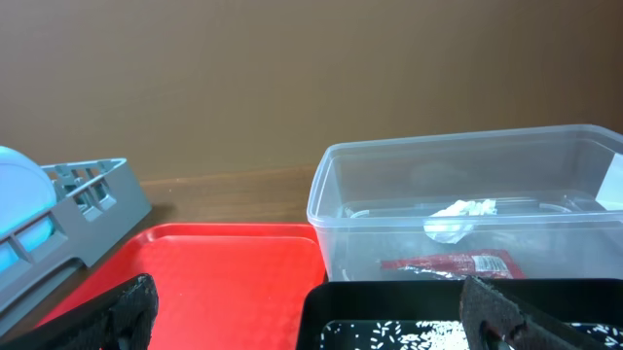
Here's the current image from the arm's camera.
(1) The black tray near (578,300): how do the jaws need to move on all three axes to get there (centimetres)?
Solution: right: 22.1, down: 12.9, forward: 12.0
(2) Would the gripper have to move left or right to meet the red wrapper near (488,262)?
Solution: right
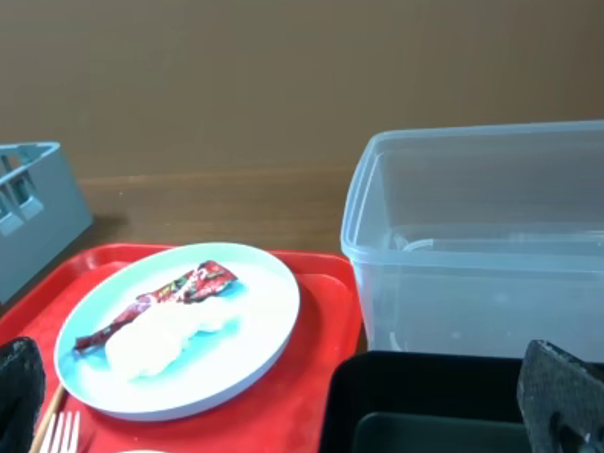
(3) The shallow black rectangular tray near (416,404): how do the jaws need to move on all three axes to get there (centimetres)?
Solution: right: 7.9, down: 16.8, forward: 13.7
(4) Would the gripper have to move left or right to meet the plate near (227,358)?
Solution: left
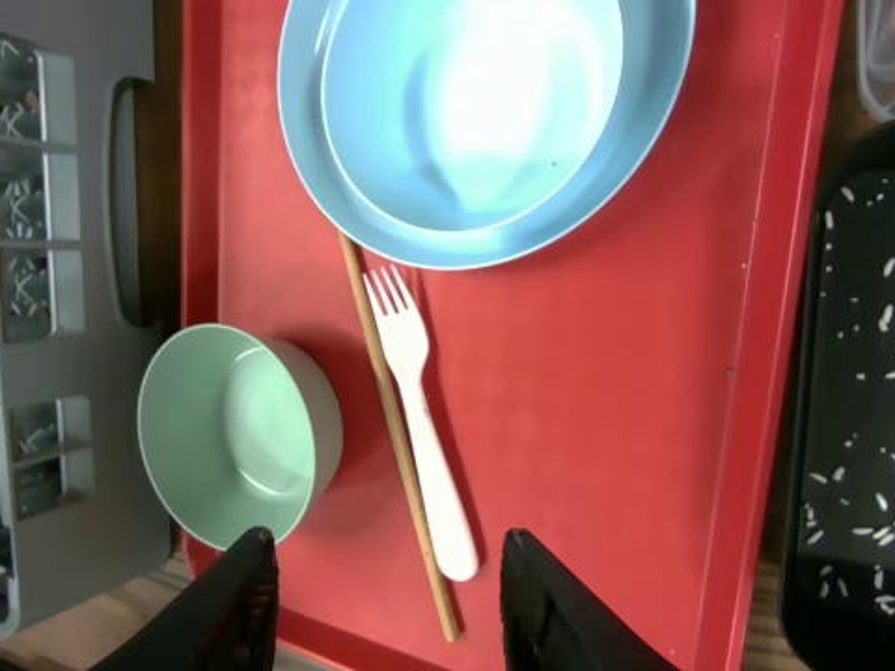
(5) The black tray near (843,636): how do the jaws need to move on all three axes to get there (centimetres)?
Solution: right: 16.9, down: 12.3, forward: 8.5
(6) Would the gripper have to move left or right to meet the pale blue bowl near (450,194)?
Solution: right
